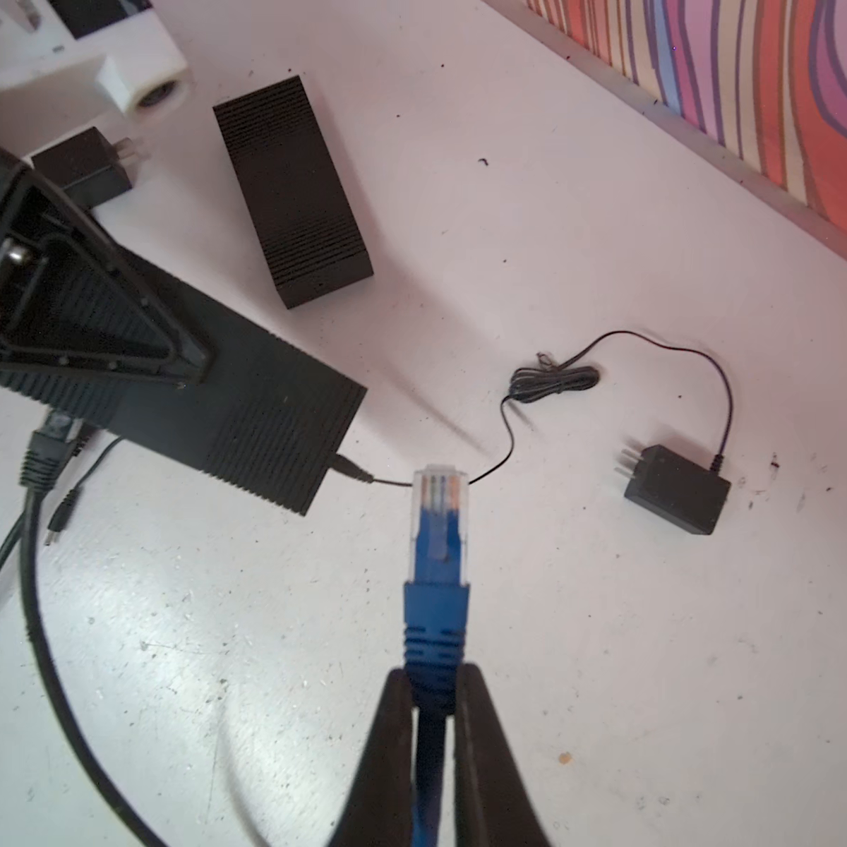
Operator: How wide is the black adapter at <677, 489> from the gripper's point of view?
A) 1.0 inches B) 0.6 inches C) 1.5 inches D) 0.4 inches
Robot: C
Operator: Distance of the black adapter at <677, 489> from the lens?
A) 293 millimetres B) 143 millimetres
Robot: A
